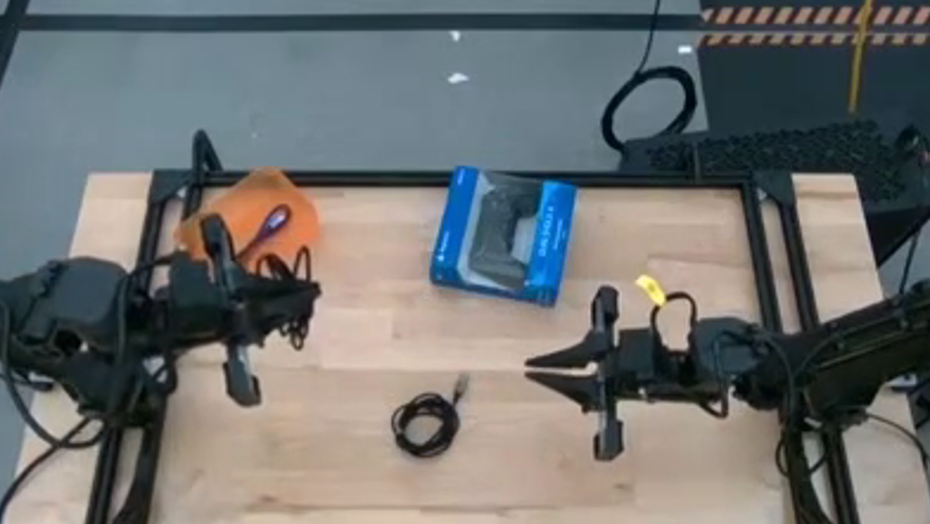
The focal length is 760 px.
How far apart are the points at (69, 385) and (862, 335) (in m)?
0.87
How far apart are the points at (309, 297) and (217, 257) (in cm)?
9.9
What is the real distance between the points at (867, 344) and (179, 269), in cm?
63.8
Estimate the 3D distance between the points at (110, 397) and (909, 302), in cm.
86.7
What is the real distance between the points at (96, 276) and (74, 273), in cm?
1.8
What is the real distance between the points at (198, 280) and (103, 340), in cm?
9.8
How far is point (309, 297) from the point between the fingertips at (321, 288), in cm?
1.6
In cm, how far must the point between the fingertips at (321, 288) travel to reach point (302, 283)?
1.9
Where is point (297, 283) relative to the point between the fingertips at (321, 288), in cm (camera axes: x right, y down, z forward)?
-2.1, -0.4, -0.8
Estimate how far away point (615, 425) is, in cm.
75.3
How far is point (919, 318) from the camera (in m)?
0.70
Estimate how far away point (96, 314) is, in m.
0.61
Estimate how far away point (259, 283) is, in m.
0.70
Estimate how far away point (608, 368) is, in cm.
79.0
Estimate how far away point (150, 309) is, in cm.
68.0
